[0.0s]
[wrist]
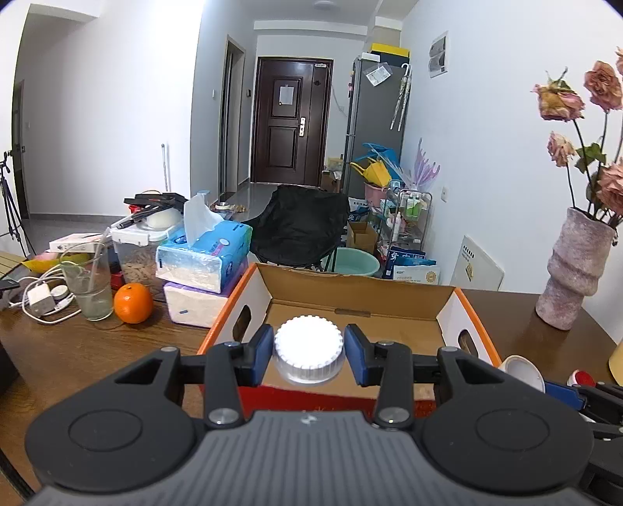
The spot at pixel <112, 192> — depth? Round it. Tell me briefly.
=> Somewhere near 2.50 meters.
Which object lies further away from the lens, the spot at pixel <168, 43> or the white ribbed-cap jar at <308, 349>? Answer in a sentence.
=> The more distant is the spot at pixel <168, 43>.
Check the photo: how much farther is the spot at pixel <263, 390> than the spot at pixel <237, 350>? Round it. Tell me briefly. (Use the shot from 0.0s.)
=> By about 0.14 meters.
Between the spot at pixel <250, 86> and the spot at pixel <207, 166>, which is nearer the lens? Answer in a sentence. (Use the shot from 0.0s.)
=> I'd say the spot at pixel <207, 166>.
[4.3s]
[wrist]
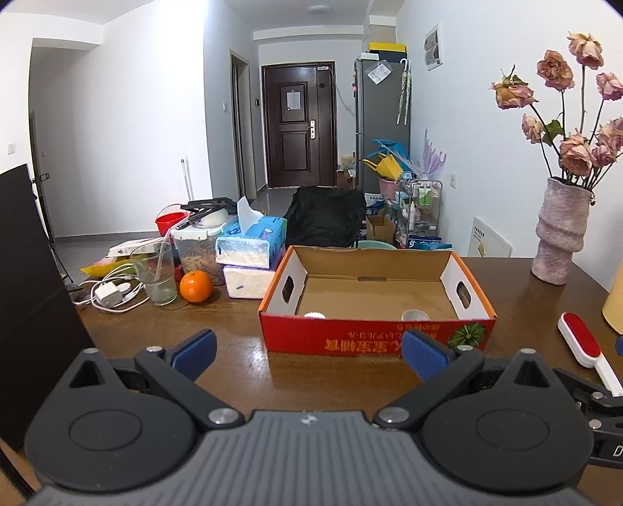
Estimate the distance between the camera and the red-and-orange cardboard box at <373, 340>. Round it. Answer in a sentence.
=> It's roughly 0.37 meters from the lens.
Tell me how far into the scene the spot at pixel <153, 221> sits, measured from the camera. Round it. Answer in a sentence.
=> I'd estimate 2.85 meters.
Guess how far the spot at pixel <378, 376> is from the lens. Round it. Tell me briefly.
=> 0.36 meters from the camera.
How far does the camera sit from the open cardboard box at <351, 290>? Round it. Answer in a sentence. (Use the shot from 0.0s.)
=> The open cardboard box at <351, 290> sits about 0.45 meters away.
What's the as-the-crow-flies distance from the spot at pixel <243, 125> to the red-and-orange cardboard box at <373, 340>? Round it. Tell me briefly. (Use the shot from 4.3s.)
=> ~3.98 meters
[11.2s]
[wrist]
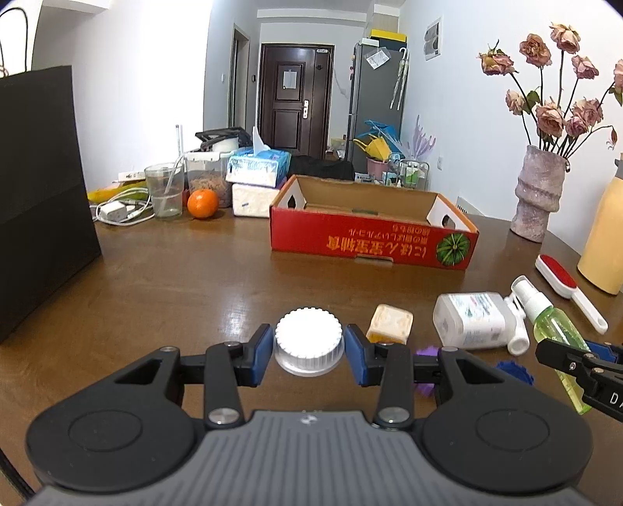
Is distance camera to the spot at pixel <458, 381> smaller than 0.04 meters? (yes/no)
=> No
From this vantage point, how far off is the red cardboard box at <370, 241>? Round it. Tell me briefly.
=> Depth: 0.43 meters.
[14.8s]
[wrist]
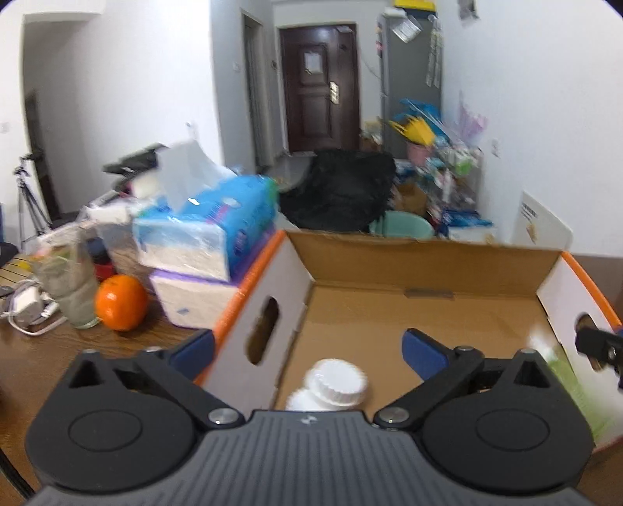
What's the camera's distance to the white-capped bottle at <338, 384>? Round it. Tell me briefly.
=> 0.18 meters, roughly.
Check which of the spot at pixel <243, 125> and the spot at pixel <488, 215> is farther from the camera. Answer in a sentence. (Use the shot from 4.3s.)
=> The spot at pixel <243, 125> is the more distant one.
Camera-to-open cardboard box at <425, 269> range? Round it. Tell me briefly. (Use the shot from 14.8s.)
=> Approximately 0.29 meters.
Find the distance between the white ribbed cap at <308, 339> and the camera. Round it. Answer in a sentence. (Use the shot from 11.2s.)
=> I'd estimate 0.15 meters.
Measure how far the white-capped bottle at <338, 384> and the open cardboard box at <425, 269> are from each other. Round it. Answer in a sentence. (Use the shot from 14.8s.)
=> They're about 0.17 meters apart.
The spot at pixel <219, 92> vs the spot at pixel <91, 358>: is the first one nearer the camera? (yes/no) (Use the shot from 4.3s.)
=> No
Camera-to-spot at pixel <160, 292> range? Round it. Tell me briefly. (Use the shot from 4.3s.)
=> 0.51 meters or so.
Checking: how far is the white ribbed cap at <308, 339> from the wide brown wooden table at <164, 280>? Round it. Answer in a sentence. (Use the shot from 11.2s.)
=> It comes to 0.29 meters.
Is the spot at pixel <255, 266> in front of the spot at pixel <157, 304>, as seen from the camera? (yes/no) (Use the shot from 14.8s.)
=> Yes
